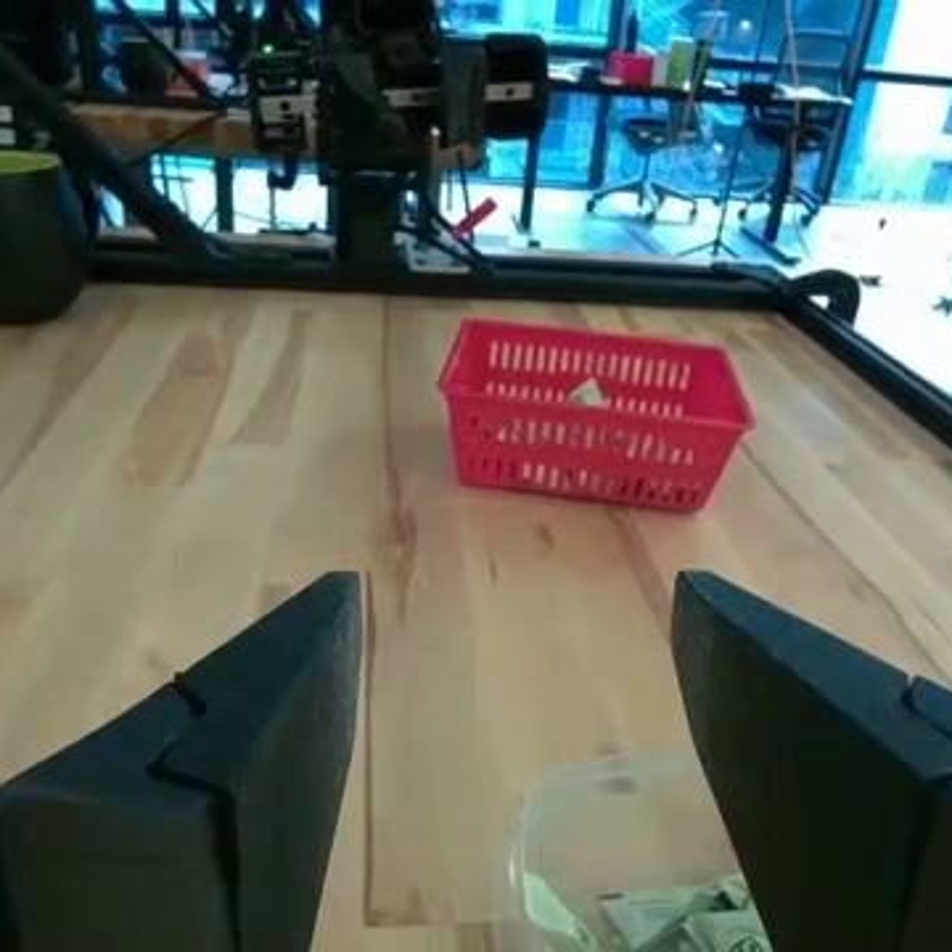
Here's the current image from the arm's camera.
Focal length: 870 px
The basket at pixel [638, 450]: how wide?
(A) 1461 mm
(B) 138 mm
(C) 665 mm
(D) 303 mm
B
